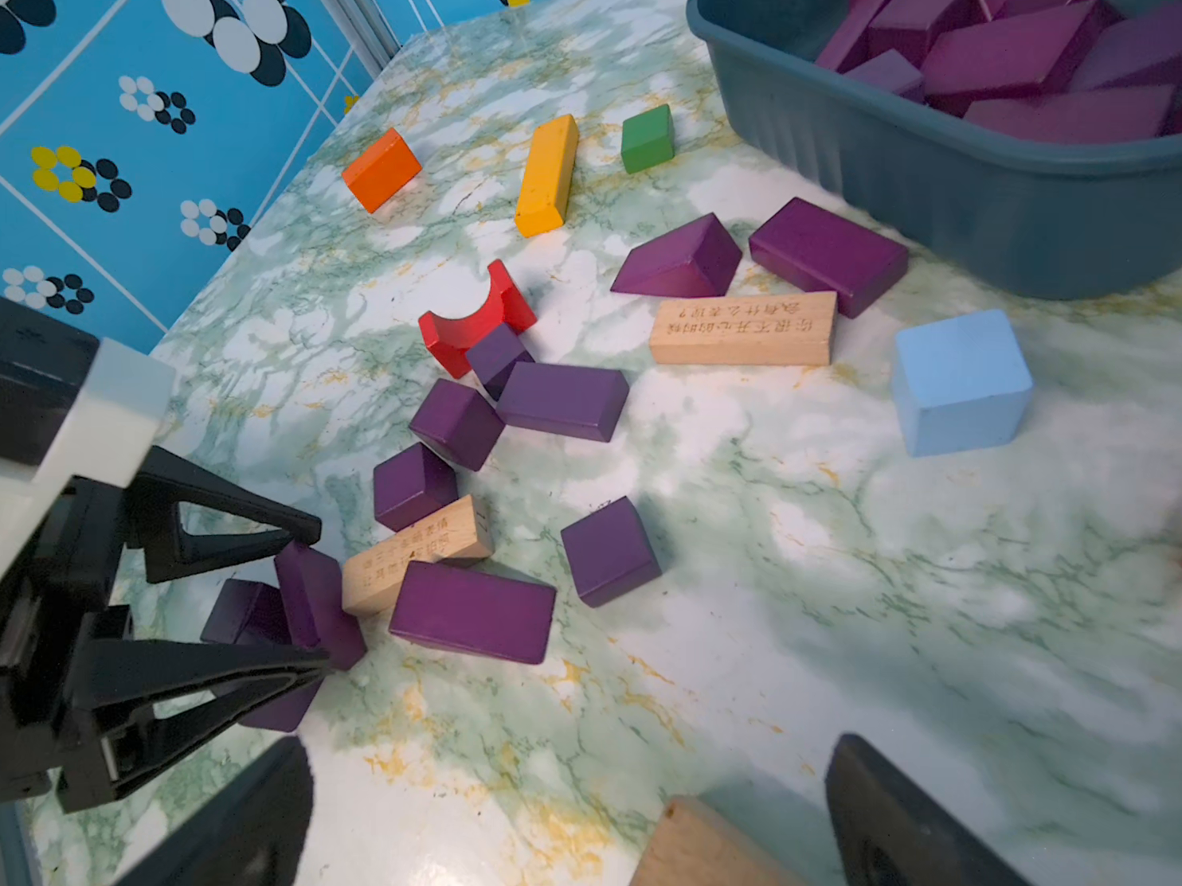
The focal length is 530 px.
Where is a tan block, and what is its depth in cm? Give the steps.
Location: (728, 330)
Endpoints: (652, 328), (833, 328)
Size in pixels = 833 - 652 = 181 px
Physical size ≈ 7.7 cm
Depth = focal length * physical size / size in pixels = 530 * 7.7 / 181 = 22.5 cm
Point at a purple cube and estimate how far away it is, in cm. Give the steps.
Location: (813, 247)
Endpoints: (770, 218), (887, 289)
Size in pixels = sqrt((887 - 770)^2 + (289 - 218)^2) = 137 px
Physical size ≈ 6.2 cm
Depth = focal length * physical size / size in pixels = 530 * 6.2 / 137 = 24.0 cm
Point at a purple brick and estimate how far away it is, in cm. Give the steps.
Location: (473, 613)
Endpoints: (398, 597), (549, 628)
Size in pixels = sqrt((549 - 398)^2 + (628 - 597)^2) = 154 px
Physical size ≈ 7.0 cm
Depth = focal length * physical size / size in pixels = 530 * 7.0 / 154 = 24.1 cm
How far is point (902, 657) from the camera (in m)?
0.176
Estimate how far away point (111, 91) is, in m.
0.513
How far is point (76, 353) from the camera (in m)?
0.163
